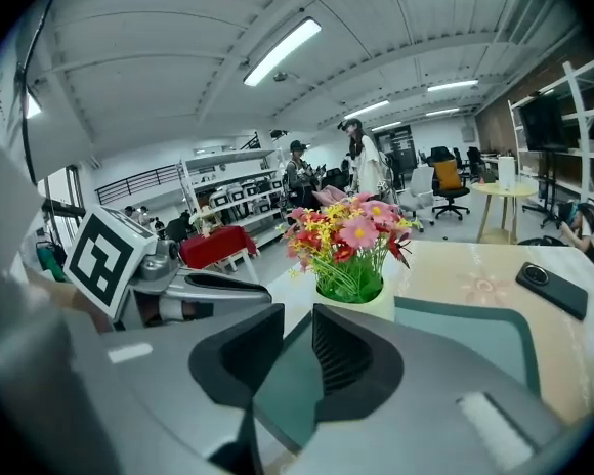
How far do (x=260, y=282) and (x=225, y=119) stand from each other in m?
3.406

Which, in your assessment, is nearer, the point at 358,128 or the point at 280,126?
the point at 358,128

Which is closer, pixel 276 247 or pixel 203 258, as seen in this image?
pixel 203 258

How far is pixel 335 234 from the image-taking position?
0.178 meters

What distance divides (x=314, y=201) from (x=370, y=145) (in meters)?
0.984

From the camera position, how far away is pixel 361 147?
1487mm

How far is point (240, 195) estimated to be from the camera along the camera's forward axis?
277.0cm

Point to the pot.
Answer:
(368, 307)

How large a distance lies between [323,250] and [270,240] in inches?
119.99

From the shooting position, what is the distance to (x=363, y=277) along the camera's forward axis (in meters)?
0.177

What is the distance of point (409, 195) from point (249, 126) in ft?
12.058

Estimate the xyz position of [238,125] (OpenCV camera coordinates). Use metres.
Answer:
(-1.350, -2.519, 2.901)

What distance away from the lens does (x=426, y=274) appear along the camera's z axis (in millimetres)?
263

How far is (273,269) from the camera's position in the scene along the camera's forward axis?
2.178m

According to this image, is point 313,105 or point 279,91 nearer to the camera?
point 279,91

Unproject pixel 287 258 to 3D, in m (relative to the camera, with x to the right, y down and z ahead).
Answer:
(-0.151, 0.327, 2.394)

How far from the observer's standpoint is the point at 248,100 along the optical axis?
2414mm

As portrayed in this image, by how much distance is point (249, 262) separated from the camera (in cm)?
181.1
